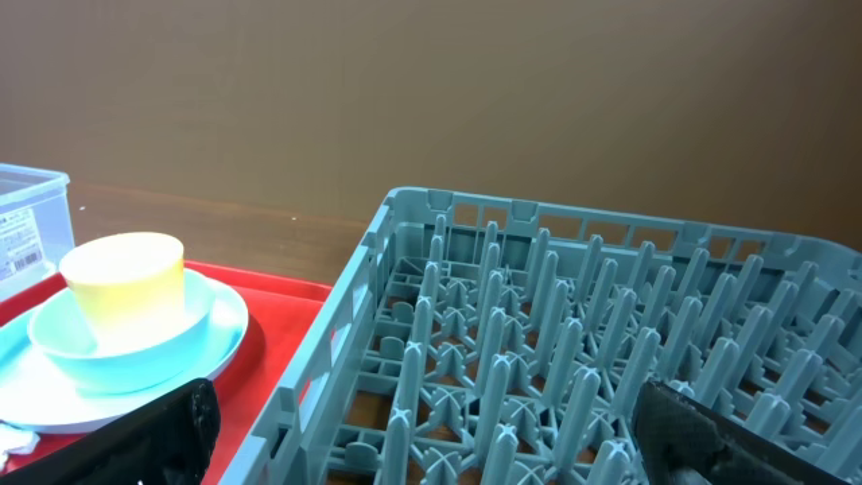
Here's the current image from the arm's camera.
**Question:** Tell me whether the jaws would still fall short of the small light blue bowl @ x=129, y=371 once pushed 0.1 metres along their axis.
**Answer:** yes

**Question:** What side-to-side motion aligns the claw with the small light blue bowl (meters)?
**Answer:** left: 0.204 metres

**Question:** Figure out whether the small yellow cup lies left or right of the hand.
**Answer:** left

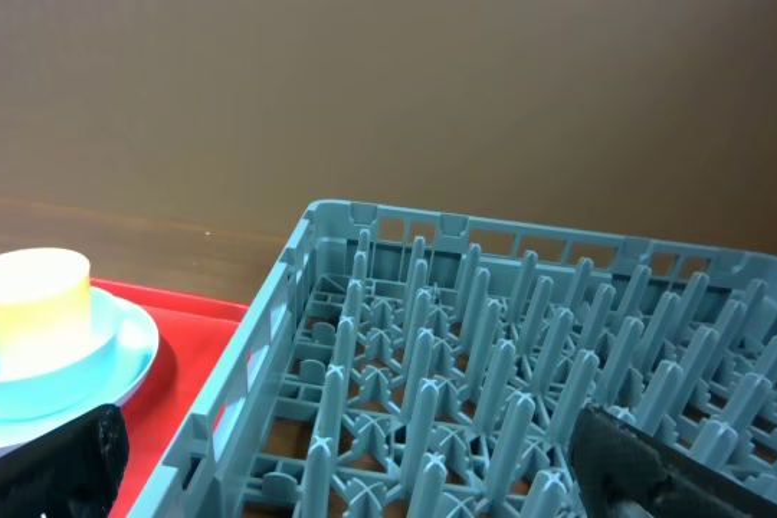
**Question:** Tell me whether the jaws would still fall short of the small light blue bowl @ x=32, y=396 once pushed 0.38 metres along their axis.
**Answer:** no

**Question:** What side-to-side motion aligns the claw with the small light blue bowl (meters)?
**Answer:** left: 0.204 metres

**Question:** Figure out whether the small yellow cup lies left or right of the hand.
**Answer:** left

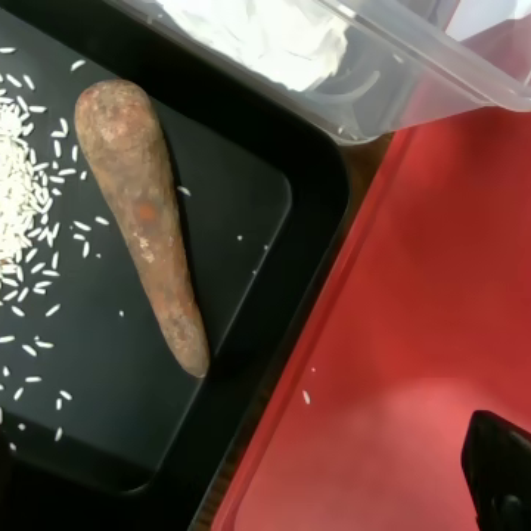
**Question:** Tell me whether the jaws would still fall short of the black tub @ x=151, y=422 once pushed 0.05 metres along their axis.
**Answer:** yes

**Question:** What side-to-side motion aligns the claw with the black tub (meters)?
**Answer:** left: 0.037 metres

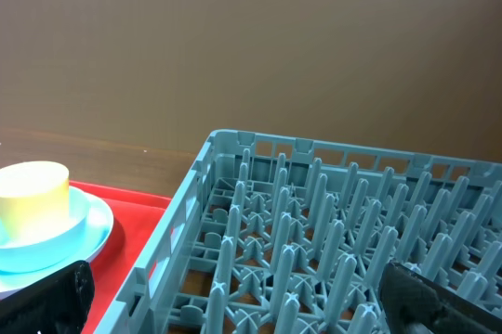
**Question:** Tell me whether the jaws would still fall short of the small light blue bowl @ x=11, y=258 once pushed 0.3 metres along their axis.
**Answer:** no

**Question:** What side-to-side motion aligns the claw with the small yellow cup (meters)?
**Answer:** left: 0.218 metres

